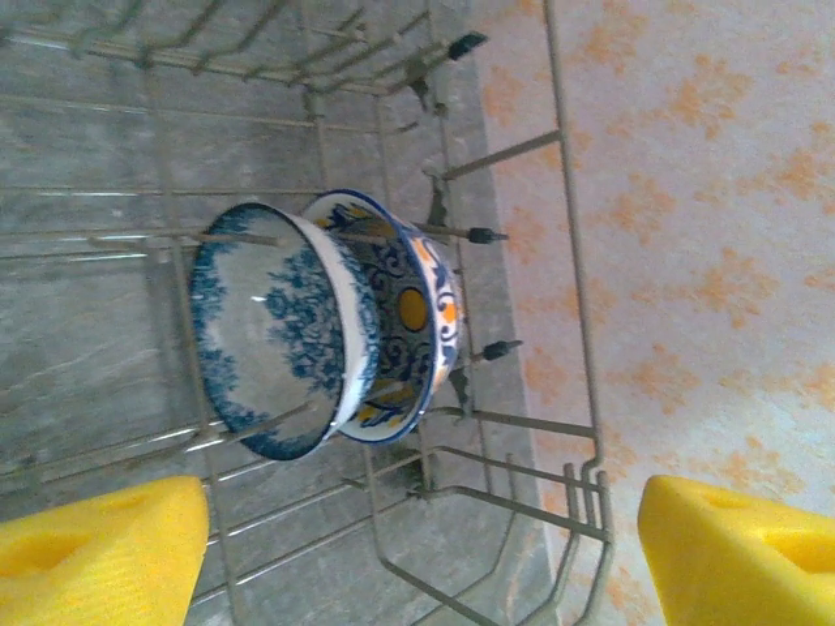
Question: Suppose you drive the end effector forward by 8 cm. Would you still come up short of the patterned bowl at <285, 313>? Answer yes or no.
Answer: yes

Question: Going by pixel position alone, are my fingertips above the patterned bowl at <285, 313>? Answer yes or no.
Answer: no

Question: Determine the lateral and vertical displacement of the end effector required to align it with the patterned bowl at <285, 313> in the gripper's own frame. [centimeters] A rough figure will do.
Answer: 8 cm to the left, then 5 cm down

